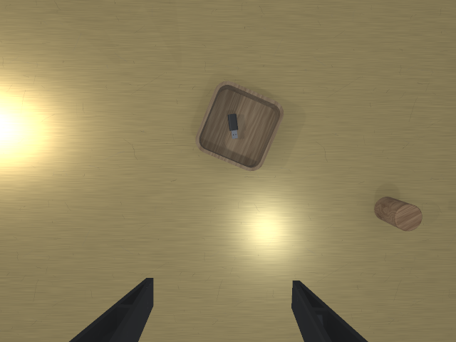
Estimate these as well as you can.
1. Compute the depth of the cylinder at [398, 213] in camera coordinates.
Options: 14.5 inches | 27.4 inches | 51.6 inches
14.5 inches
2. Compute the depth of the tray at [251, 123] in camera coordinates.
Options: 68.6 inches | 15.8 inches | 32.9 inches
15.8 inches
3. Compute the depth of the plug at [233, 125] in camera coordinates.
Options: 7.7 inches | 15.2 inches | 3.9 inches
15.2 inches
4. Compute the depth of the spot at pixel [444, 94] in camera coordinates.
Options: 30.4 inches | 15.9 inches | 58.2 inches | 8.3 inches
15.9 inches
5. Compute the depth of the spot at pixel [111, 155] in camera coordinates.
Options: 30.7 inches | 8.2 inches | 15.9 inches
15.9 inches
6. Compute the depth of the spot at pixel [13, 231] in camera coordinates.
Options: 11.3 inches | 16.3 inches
16.3 inches
